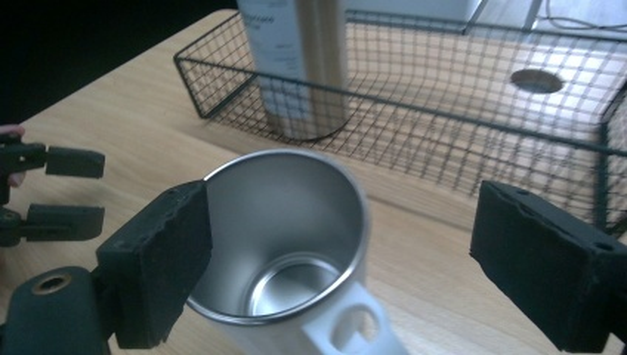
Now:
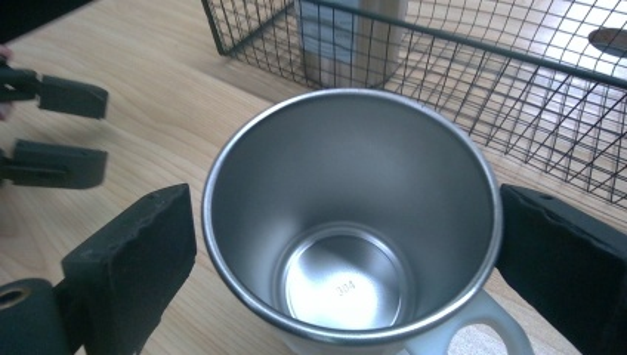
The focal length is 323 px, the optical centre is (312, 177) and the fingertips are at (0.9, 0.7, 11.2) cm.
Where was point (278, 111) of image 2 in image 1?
[225, 169]
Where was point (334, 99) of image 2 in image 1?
[267, 158]
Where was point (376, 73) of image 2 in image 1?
[327, 127]
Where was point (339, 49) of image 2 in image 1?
[292, 111]
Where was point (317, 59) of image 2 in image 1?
[277, 119]
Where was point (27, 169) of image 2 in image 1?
[38, 227]
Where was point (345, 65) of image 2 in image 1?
[300, 122]
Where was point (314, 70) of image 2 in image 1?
[277, 127]
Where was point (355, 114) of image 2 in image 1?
[280, 169]
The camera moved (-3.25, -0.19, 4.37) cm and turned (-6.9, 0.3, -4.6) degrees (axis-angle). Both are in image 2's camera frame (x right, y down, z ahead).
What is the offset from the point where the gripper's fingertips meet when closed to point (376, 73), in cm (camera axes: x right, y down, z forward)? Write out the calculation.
Same point in image 1: (327, 127)
Lens distortion: small
With the camera's turn undone = (327, 127) rotated by (6.9, -0.3, 4.6) degrees = (331, 88)
Disparity in x = 331 - 376 = -45 px
Pixels from centre = 331 - 312 = 19 px
Depth = (focal length · move right - pixels from centre · move ahead) / disparity = (323 · (-3.25) - 19 · 4.37) / (-45) = (-1049.75 - 83.03) / (-45) = -1132.78 / (-45) = 25.2 cm
Right of the camera = (x - centre x) · depth / focal length = (376 - 312) · 25.2 / 323 = 5.0 cm
Down from the camera = (y - centre y) · depth / focal length = (73 - 177) · 25.2 / 323 = -8.1 cm
Offset = (right, down, depth) - fingertips = (5.0, -8.1, 25.2) - (0.9, 0.7, 11.2) = (4.1, -8.8, 14.0) cm
Between the fingers? no
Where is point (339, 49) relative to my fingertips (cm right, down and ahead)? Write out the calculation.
Same point in image 1: (292, 111)
Lens distortion: small
With the camera's turn undone = (292, 111) rotated by (6.9, -0.3, 4.6) degrees = (297, 68)
Disparity in x = 297 - 339 = -42 px
Pixels from centre = 297 - 312 = -15 px
Depth = (focal length · move right - pixels from centre · move ahead) / disparity = (323 · (-3.25) - (-15) · 4.37) / (-42) = (-1049.75 - (-65.55)) / (-42) = -984.2 / (-42) = 23.4 cm
Right of the camera = (x - centre x) · depth / focal length = (339 - 312) · 23.4 / 323 = 2.0 cm
Down from the camera = (y - centre y) · depth / focal length = (49 - 177) · 23.4 / 323 = -9.3 cm
Offset = (right, down, depth) - fingertips = (2.0, -9.3, 23.4) - (0.9, 0.7, 11.2) = (1.1, -10.0, 12.2) cm
Between the fingers? no
